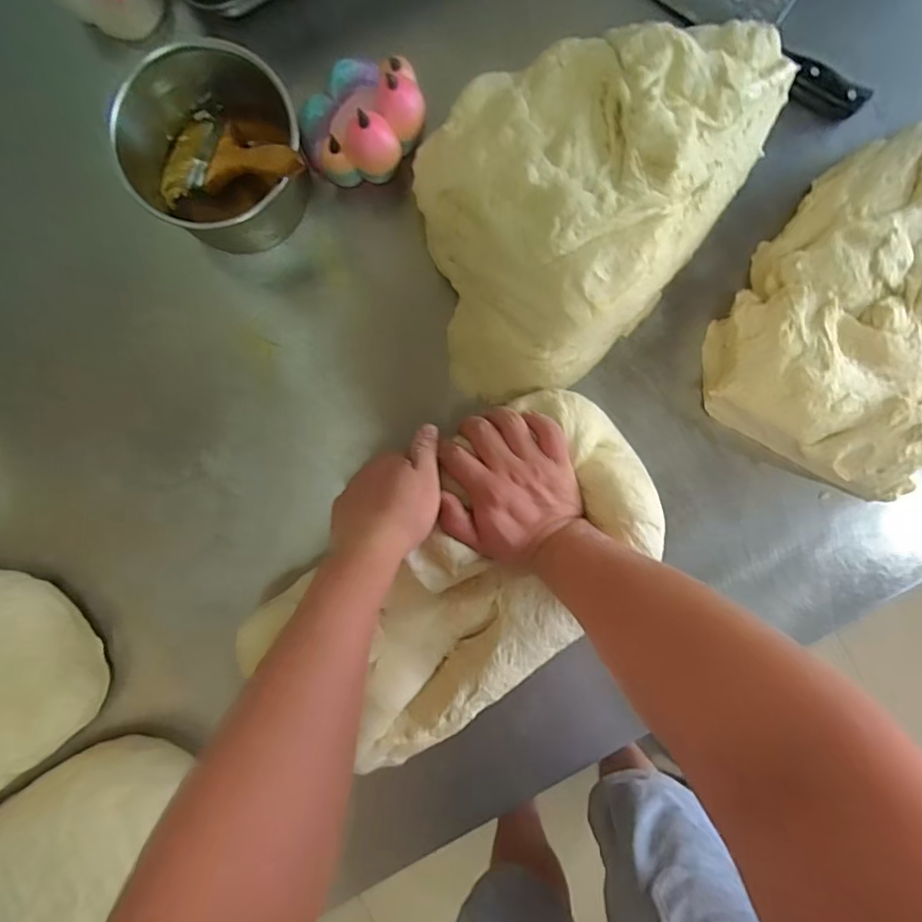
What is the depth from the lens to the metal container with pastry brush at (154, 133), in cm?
49.8
